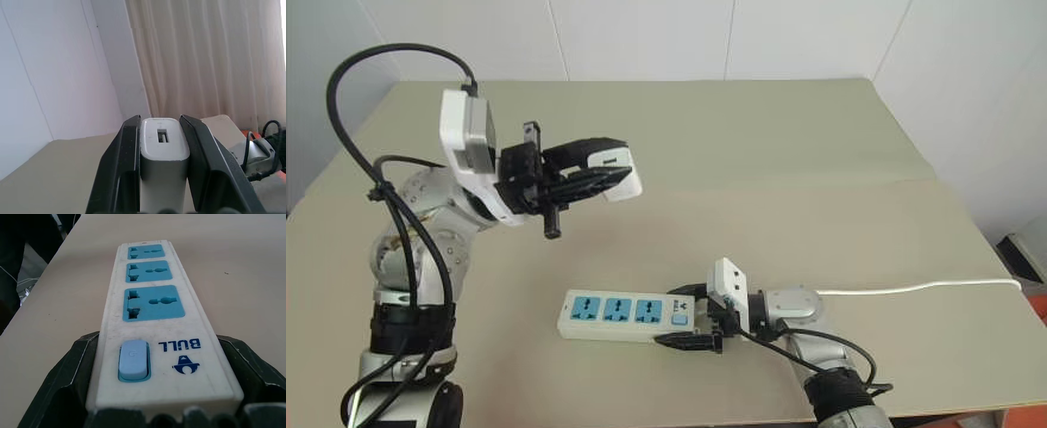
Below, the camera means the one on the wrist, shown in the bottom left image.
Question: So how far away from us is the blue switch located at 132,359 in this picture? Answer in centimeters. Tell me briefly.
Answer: It's roughly 6.8 centimetres from the lens.

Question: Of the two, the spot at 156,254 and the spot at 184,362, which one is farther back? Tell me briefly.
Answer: My answer is the spot at 156,254.

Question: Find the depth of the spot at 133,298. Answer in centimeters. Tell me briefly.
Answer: 10.7 centimetres from the camera.

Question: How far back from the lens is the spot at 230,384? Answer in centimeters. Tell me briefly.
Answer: Looks like 6.3 centimetres.

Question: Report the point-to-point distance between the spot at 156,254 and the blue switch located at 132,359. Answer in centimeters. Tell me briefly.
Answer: About 11.4 centimetres apart.

